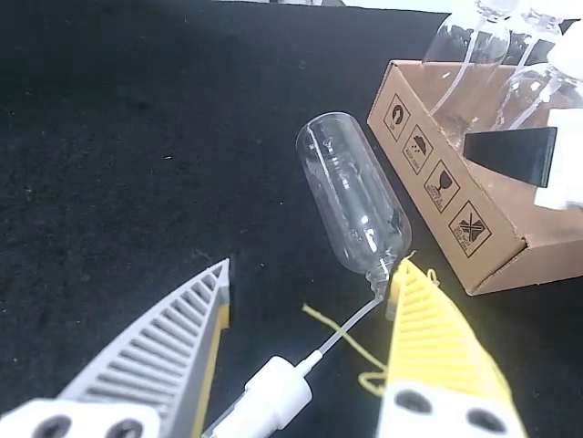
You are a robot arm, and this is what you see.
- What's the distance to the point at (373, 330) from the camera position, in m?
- It's 0.201 metres away.
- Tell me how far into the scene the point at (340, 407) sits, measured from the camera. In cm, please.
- Depth: 17.5 centimetres.
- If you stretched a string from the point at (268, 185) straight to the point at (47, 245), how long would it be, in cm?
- I'd say 11.9 centimetres.
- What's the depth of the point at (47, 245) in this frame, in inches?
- The point at (47, 245) sits about 7.7 inches away.
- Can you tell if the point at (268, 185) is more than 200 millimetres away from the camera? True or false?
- True.
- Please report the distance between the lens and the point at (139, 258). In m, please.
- 0.201 metres, roughly.
